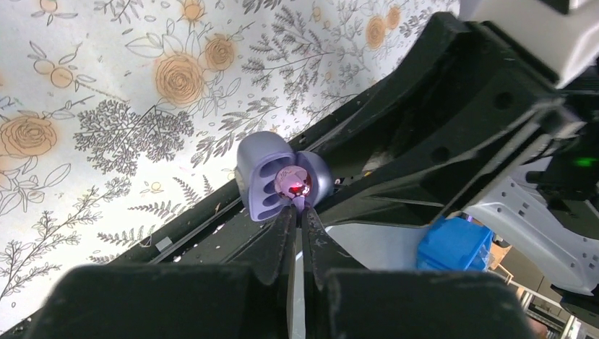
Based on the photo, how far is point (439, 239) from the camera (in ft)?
2.358

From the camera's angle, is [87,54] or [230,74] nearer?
[87,54]

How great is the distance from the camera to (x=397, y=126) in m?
0.185

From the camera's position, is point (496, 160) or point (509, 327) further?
point (496, 160)

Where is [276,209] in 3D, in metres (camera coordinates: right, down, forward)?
(-0.014, 0.025, 0.189)

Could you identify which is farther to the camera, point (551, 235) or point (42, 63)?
point (551, 235)

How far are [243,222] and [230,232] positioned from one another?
17 mm

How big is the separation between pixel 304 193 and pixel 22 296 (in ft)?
0.746

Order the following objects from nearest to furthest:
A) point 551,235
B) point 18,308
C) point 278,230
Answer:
point 278,230 < point 18,308 < point 551,235

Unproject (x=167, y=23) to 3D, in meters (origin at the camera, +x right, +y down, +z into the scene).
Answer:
(-0.099, -0.109, 0.232)

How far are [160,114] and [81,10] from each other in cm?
8.1

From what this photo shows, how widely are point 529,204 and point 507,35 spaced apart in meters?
0.281

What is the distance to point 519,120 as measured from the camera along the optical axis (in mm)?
123

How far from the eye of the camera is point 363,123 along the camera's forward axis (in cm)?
17.2

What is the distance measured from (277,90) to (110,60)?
0.150m

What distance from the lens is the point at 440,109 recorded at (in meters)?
0.171

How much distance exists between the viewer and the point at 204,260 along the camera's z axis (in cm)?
32.2

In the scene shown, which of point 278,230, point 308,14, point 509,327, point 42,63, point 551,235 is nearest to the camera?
point 509,327

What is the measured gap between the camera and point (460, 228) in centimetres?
72.4

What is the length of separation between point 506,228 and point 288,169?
12.68 inches

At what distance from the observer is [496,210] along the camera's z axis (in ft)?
1.136

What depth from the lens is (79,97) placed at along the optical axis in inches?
8.28

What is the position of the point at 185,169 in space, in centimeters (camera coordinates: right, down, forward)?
(-10.2, 0.0, 27.9)
